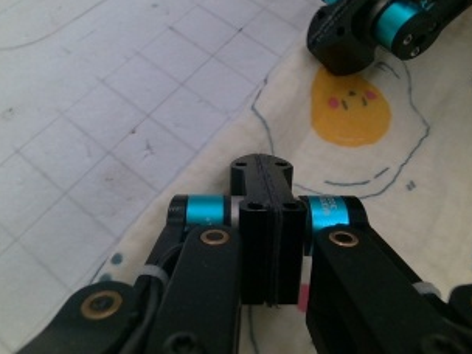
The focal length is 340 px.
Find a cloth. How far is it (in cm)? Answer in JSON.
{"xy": [455, 174], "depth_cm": 12.7}
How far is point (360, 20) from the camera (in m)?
0.115
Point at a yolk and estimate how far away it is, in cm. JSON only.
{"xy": [350, 111], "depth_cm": 12.8}
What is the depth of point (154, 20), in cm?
14.9
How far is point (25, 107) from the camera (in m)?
0.122
